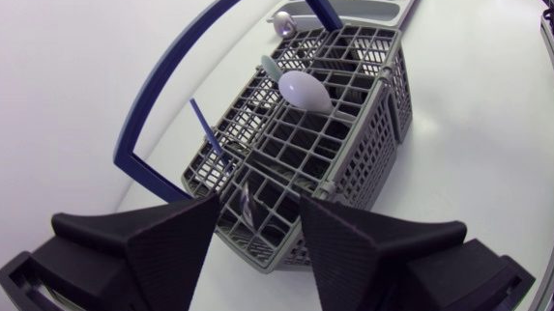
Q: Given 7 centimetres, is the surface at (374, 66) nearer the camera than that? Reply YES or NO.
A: NO
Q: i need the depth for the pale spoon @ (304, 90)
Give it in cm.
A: 13.6 centimetres
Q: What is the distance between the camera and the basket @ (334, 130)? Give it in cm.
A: 14.5 centimetres
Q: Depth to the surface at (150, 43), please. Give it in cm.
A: 52.0 centimetres
